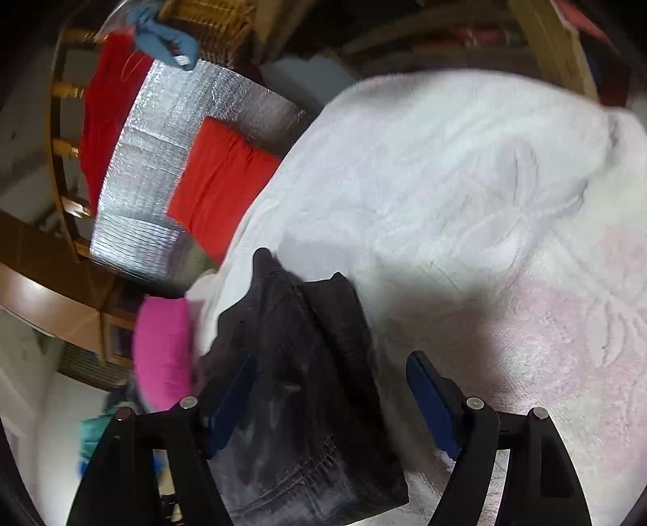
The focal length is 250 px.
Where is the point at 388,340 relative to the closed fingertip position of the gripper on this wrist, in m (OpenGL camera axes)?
(0.039, -0.003, -0.032)

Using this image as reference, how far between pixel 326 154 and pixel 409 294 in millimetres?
270

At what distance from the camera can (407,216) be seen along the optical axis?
0.18 meters

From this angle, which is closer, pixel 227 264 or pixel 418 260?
pixel 418 260

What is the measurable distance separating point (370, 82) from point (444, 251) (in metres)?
0.36

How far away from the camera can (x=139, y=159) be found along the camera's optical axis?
649mm

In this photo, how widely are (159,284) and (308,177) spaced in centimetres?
105.6

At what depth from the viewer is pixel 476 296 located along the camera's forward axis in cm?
12.0

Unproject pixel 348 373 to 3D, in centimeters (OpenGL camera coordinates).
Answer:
(1.3, -6.1, -16.0)

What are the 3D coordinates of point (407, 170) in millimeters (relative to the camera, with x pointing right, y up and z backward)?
(67, 96, -190)

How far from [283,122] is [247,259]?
1.921ft

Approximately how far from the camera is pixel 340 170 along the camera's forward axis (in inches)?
11.08

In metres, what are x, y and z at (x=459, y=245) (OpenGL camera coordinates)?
(0.080, 0.023, -0.137)

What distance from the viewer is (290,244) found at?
0.33 meters

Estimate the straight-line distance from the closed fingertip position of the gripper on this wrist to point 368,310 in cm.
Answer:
6.3

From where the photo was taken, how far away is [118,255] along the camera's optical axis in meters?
0.85

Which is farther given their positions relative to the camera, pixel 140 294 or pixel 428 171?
pixel 140 294

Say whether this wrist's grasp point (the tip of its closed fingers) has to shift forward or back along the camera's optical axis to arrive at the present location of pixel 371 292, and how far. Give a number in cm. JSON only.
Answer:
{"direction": "forward", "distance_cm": 5.5}

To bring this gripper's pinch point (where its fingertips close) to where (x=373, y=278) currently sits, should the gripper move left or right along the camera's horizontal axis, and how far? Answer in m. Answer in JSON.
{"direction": "right", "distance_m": 0.033}

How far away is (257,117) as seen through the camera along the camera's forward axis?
0.70 metres

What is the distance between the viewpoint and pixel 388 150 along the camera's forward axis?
21.8 centimetres

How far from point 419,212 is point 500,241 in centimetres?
6.7

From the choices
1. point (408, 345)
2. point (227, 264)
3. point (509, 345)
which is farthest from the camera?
point (227, 264)

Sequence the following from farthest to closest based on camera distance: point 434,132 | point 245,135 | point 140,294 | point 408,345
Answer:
1. point 140,294
2. point 245,135
3. point 434,132
4. point 408,345

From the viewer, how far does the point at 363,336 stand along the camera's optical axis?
175mm

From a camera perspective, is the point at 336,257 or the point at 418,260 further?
the point at 336,257

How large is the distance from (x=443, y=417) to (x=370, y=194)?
0.20 meters
